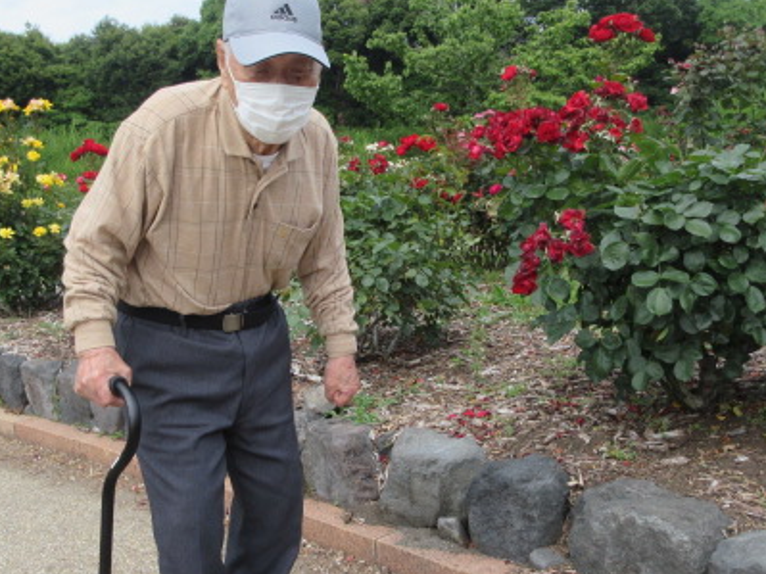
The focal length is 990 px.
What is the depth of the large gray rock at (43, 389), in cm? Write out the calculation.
Endpoints: (41, 358), (38, 416)
Physical size ≈ 31.3 cm
Apparent size = √((41 − 38)² + (416 − 358)²) = 58 px
Distance from the camera = focal length × physical size ÷ apparent size = 990 × 31.3 ÷ 58 = 534.3 cm
